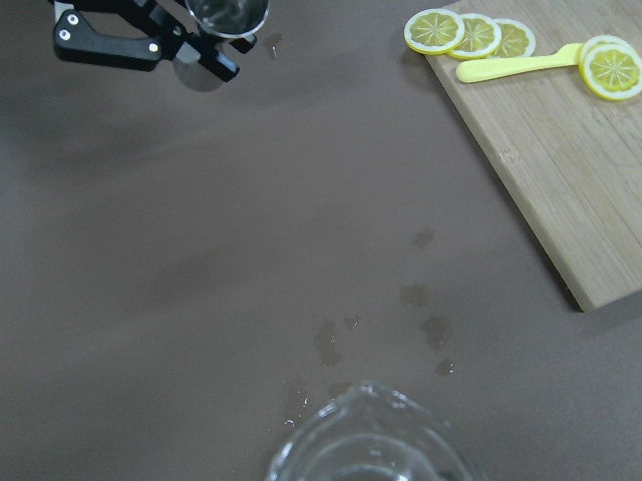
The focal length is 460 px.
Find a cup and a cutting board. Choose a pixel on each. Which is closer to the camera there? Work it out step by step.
Cup: at (226, 19), depth ≈ 31.1 cm
Cutting board: at (563, 147), depth ≈ 41.0 cm
Depths: 31.1 < 41.0
Closer to the camera: cup
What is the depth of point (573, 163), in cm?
40.4
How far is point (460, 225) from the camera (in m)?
0.406
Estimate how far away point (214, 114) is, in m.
0.464
